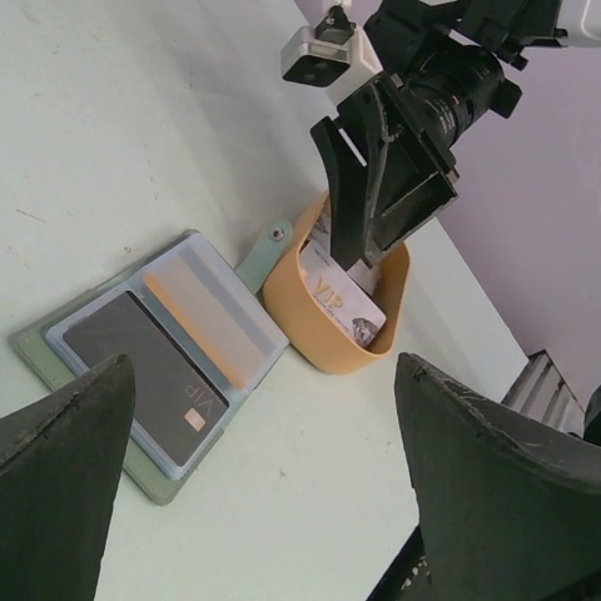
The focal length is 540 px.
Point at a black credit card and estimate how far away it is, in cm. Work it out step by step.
Location: (179, 407)
Edges: (94, 313), (205, 438)
Size in the image = sqrt((205 - 94)^2 + (438 - 313)^2) = 167 px
True size: about 8.6 cm
Distance = focal length * true size / size in the image = 540 * 8.6 / 167 = 27.8 cm
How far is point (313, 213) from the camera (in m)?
0.407
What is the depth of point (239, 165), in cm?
45.6
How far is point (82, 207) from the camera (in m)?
0.315
